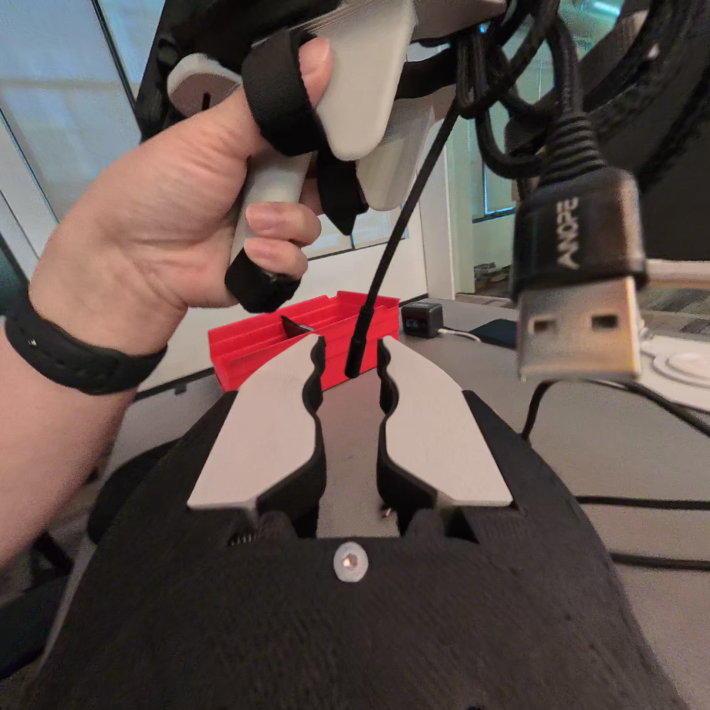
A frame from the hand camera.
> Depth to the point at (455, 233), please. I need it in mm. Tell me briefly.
3457mm or so.
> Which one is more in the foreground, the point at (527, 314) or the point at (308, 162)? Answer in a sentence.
The nearer one is the point at (527, 314).
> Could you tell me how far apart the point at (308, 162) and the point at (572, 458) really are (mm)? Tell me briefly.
Close to 313mm.
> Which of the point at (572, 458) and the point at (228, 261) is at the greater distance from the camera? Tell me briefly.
Probably the point at (572, 458).
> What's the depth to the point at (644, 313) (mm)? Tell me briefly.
Around 2204mm.
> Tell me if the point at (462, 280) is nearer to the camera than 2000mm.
No.
